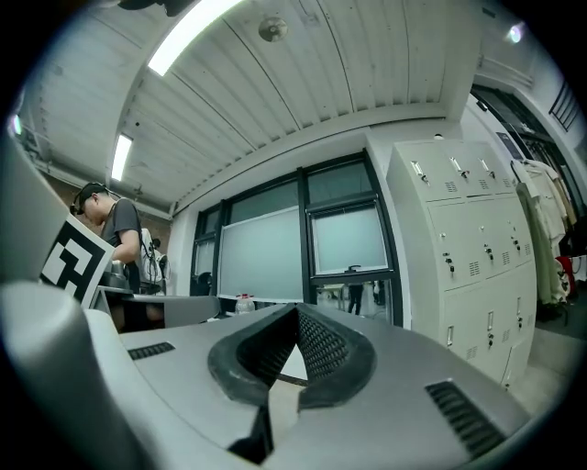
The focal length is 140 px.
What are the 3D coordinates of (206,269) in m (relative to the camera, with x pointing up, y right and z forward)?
(-0.643, -1.690, 2.328)

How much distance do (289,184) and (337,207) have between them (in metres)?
0.912

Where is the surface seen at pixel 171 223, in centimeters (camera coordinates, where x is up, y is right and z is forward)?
(32.2, -330.9, 296.7)

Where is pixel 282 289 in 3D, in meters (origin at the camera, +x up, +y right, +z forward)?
(-0.661, -0.170, 1.624)

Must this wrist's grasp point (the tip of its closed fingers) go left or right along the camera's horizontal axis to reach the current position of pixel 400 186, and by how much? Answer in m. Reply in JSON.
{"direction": "right", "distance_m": 0.709}

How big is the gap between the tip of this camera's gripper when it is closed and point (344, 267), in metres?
1.437

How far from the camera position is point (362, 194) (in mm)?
1410

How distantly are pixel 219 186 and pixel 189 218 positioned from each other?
1.172 meters

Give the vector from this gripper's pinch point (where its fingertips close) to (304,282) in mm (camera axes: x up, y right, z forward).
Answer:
(-447, 94, 1329)

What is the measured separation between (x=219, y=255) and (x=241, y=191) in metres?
1.205

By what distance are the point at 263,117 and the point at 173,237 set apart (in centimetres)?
324.7

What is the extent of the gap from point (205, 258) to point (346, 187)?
273.3 cm

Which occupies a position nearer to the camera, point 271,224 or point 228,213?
point 271,224

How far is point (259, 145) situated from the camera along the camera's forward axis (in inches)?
70.32

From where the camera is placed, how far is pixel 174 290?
220.5 cm

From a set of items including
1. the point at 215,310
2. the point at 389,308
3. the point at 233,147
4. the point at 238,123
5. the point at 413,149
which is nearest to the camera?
the point at 215,310

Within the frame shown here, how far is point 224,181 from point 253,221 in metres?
0.887

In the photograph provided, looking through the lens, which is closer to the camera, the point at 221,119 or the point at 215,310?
the point at 215,310

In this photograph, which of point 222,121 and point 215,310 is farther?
point 222,121

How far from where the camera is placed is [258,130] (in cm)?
155.6

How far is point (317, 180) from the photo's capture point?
1889 mm

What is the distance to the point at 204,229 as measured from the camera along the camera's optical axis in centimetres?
271.9

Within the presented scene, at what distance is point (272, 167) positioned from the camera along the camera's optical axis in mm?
1869

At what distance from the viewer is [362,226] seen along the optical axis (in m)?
1.428

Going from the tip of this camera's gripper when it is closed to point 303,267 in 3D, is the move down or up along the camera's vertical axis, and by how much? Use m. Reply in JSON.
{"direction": "down", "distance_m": 0.296}

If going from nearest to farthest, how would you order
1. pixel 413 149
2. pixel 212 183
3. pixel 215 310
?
pixel 215 310 → pixel 413 149 → pixel 212 183

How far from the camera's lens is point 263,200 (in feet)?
7.262
